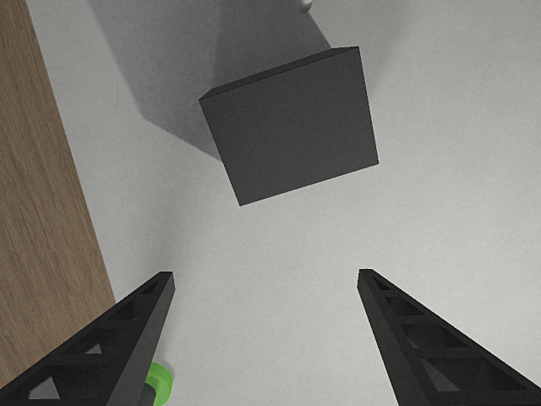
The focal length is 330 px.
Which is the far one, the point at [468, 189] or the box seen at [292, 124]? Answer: point at [468, 189]
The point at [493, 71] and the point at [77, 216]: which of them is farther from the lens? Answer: point at [77, 216]
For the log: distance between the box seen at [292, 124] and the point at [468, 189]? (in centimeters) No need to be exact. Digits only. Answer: 26
